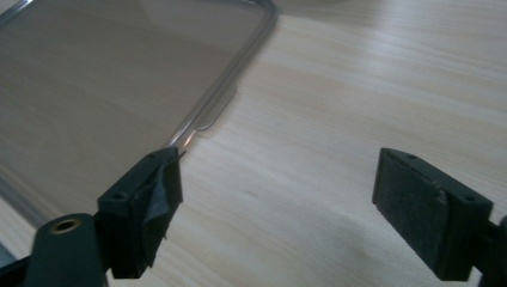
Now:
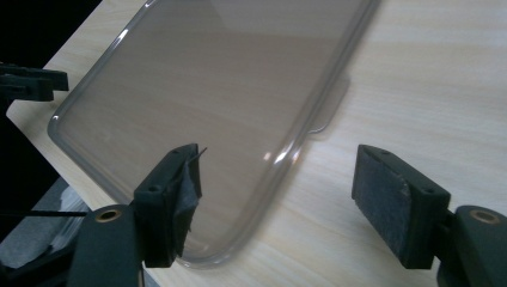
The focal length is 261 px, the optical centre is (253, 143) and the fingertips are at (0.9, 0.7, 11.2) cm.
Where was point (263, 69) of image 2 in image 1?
[165, 69]
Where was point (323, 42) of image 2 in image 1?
[222, 54]
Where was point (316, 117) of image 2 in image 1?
[205, 117]
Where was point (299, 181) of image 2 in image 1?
[183, 171]
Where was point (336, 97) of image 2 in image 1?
[223, 102]
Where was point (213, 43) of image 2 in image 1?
[123, 37]
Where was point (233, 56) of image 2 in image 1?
[140, 53]
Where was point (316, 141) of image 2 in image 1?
[200, 138]
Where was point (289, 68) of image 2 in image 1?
[189, 72]
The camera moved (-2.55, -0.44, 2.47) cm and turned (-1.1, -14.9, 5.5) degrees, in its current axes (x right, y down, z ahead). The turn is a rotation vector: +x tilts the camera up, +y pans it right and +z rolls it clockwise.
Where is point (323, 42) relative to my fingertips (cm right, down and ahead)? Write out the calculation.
Same point in image 1: (222, 54)
Lens distortion: small
Without the rotation = (222, 54) rotated by (1.1, 14.9, -5.5) degrees = (281, 49)
Shift in x = 281 - 323 = -42 px
Pixels from centre = 281 - 253 = 28 px
Depth = (focal length * move right - pixels from centre * move ahead) / shift = (261 * (-2.55) - 28 * 2.47) / (-42) = (-665.55 - 69.16) / (-42) = -734.71 / (-42) = 17.5 cm
Right of the camera = (x - centre x) * depth / focal length = (323 - 253) * 17.5 / 261 = 4.7 cm
Down from the camera = (y - centre y) * depth / focal length = (42 - 143) * 17.5 / 261 = -6.8 cm
Offset = (right, down, depth) - fingertips = (4.7, -6.8, 17.5) - (0.9, 0.7, 11.2) = (3.8, -7.5, 6.3) cm
If I closed now, would that point be between the fingertips? no
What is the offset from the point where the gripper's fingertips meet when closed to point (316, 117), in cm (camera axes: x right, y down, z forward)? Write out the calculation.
Same point in image 1: (205, 117)
Lens distortion: small
Without the rotation = (205, 117) rotated by (1.1, 14.9, -5.5) degrees = (271, 114)
Shift in x = 271 - 316 = -45 px
Pixels from centre = 271 - 253 = 18 px
Depth = (focal length * move right - pixels from centre * move ahead) / shift = (261 * (-2.55) - 18 * 2.47) / (-45) = (-665.55 - 44.46) / (-45) = -710.01 / (-45) = 15.8 cm
Right of the camera = (x - centre x) * depth / focal length = (316 - 253) * 15.8 / 261 = 3.8 cm
Down from the camera = (y - centre y) * depth / focal length = (117 - 143) * 15.8 / 261 = -1.6 cm
Offset = (right, down, depth) - fingertips = (3.8, -1.6, 15.8) - (0.9, 0.7, 11.2) = (2.9, -2.3, 4.6) cm
If I closed now, would that point be between the fingertips? no
